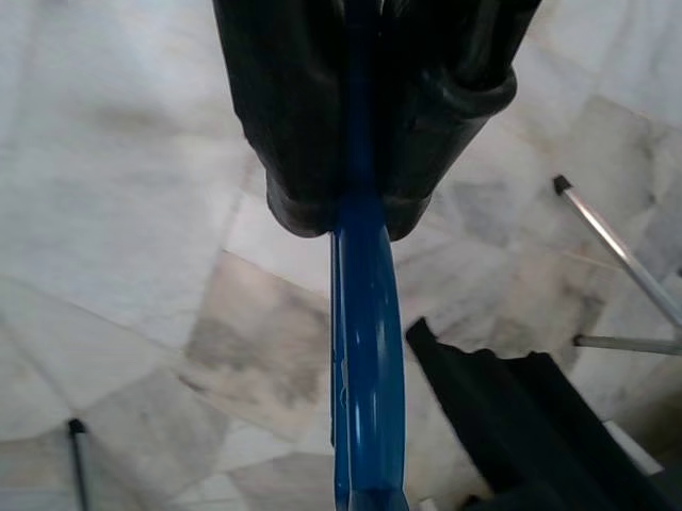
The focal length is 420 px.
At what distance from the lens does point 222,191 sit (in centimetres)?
68.4

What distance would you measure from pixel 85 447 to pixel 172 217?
48.7cm

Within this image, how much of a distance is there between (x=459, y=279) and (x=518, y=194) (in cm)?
20.0

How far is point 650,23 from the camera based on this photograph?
75.9 cm

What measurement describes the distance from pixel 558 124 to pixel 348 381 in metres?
0.871

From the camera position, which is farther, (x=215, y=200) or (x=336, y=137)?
(x=215, y=200)

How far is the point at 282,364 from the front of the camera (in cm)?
85.4

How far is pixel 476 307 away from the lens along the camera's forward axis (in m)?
0.908

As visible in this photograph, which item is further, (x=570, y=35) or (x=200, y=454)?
(x=200, y=454)

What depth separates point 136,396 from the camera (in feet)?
2.663

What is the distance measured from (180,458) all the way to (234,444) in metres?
0.114

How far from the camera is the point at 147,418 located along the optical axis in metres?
0.837

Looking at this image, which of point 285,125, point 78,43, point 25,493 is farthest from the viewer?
point 25,493

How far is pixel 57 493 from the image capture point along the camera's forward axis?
863 mm

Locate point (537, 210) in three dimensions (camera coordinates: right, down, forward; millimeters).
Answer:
(388, -102, 847)

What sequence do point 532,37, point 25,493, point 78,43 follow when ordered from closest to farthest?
point 78,43, point 532,37, point 25,493

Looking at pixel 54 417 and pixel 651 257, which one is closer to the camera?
pixel 54 417

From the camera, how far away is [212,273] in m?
0.737

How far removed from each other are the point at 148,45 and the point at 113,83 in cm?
7.5

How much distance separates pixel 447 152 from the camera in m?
0.068

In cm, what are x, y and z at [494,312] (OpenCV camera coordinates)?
(33.2, 11.2, 92.8)

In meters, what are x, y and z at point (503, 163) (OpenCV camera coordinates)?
(0.300, -0.182, 0.792)

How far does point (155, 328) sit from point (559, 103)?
33.02 inches
